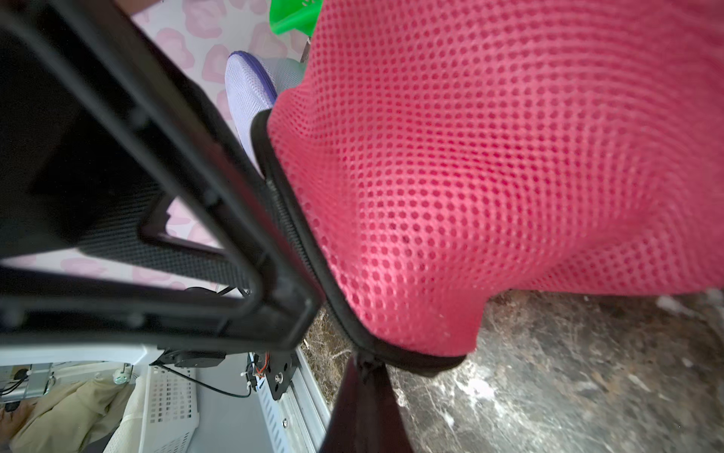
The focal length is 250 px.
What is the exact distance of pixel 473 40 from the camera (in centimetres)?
7.5

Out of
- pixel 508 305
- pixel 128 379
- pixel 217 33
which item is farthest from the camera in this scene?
pixel 128 379

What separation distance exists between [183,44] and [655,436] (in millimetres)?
704

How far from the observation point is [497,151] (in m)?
0.073

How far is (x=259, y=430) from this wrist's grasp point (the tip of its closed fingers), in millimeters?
403

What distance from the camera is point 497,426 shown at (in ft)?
0.549

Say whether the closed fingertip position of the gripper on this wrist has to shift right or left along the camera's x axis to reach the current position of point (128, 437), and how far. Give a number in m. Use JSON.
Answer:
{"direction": "left", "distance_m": 0.447}

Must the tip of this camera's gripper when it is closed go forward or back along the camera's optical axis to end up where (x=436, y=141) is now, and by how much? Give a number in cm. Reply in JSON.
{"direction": "back", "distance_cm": 1.8}

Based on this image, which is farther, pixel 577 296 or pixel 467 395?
pixel 467 395

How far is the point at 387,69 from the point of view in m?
0.085

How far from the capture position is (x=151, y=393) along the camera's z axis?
1.793ft

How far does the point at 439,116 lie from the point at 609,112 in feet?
0.139

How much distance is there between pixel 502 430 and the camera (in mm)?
165

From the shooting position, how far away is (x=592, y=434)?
0.135m

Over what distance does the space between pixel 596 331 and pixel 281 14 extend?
500 millimetres

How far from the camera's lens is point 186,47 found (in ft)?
1.531

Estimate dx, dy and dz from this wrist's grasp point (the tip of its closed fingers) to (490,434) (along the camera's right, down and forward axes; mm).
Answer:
(87, 79, 74)

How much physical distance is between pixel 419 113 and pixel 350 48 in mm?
33

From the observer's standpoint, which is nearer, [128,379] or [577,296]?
[577,296]

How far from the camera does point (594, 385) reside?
138 mm

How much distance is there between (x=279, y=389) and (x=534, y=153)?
0.395 meters

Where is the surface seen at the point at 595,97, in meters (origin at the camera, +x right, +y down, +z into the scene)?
(0.061, -0.031, 0.066)

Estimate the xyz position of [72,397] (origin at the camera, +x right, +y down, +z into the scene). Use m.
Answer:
(-1.088, 0.602, 0.960)

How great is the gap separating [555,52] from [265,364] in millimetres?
437

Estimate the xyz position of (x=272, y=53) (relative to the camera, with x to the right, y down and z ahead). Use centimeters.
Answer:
(-18.6, -34.7, 54.0)

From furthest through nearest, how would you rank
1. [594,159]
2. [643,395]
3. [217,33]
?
1. [217,33]
2. [643,395]
3. [594,159]

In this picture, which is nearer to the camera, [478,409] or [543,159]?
[543,159]
